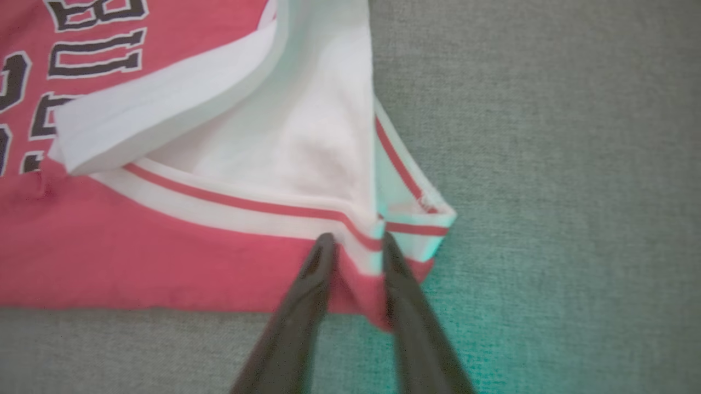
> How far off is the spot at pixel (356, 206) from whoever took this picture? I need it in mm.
I'd say 95 millimeters.
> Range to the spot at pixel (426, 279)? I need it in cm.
Depth: 10.3 centimeters.
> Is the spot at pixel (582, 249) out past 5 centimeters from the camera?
Yes.
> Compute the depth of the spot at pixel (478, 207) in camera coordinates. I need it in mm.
Roughly 106 millimeters from the viewpoint.
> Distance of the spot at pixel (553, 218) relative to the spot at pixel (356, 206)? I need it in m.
Looks like 0.077 meters.
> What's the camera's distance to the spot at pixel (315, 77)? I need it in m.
I'd say 0.108 meters.
